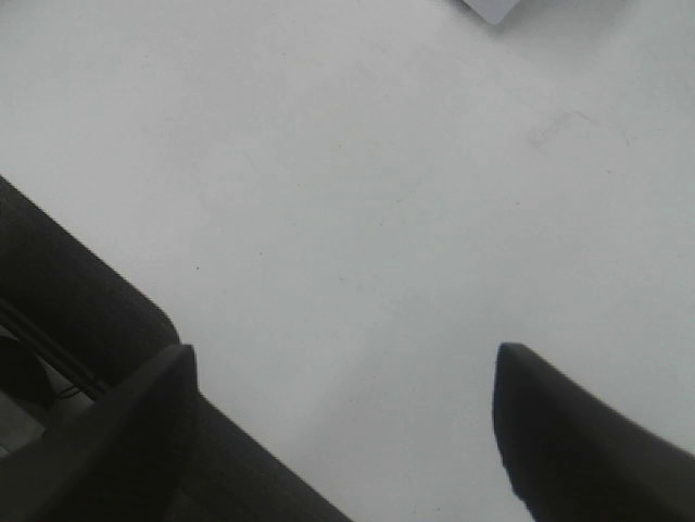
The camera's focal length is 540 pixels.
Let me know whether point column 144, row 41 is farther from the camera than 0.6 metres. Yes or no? No
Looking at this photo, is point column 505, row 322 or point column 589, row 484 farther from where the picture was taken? point column 505, row 322
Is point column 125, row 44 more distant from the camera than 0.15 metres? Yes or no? Yes
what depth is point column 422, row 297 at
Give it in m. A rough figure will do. 0.39
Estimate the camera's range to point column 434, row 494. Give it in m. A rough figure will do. 0.37
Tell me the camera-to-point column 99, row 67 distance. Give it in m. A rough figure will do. 0.38
